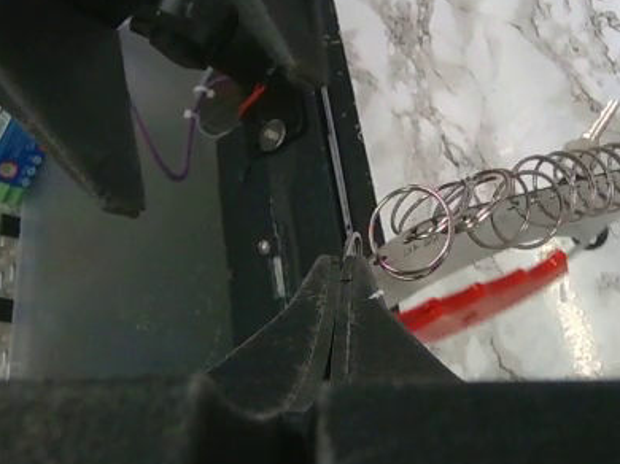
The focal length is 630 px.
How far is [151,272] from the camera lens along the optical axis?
2.103ft

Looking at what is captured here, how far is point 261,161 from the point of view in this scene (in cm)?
57.0

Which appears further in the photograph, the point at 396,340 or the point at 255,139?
the point at 255,139

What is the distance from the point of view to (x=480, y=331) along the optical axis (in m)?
0.392

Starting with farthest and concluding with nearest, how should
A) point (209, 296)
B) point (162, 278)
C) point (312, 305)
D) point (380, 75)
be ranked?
point (162, 278) → point (209, 296) → point (380, 75) → point (312, 305)

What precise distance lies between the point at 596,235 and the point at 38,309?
2.147 feet

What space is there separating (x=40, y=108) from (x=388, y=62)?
0.362m

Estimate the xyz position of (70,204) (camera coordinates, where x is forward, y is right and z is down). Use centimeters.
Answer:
(79.2, -29.1, -3.5)

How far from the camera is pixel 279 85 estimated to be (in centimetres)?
57.2

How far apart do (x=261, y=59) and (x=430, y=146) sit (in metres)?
0.198

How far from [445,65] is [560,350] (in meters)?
0.224

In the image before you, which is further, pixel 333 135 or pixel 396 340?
pixel 333 135

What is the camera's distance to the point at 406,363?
0.273 ft

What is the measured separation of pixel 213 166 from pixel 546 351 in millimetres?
370

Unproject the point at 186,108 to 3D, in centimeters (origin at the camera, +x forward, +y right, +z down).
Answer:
(67.2, -13.0, -13.2)

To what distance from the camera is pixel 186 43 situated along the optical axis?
503mm

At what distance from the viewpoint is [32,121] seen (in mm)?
177

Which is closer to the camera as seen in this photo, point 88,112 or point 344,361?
point 344,361

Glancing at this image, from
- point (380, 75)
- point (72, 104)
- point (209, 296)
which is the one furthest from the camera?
point (209, 296)

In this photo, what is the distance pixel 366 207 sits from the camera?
1.577 ft

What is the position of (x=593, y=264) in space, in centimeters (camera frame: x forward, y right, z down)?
(35.2, 16.6, 1.9)

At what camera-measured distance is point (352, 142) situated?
0.507 m
